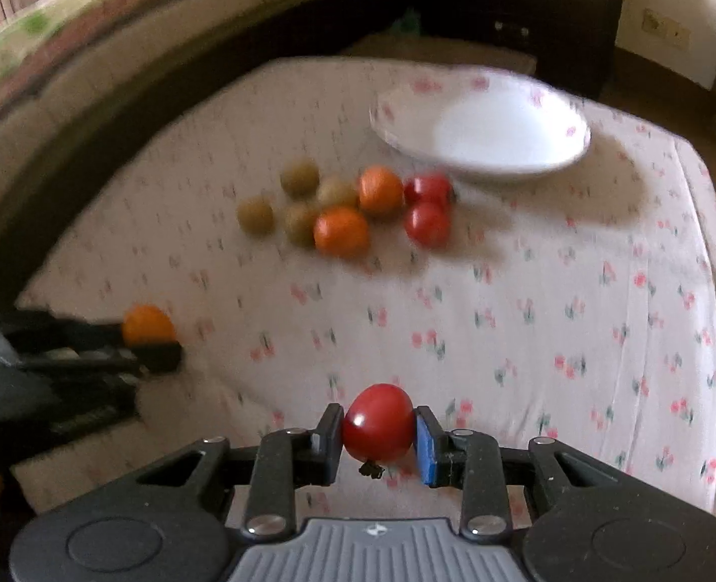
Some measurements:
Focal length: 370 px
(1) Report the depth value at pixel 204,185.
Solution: Approximately 0.311 metres
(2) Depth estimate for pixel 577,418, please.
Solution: Approximately 0.163 metres
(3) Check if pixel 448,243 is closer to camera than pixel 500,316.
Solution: Nope
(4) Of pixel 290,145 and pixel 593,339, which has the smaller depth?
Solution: Pixel 593,339
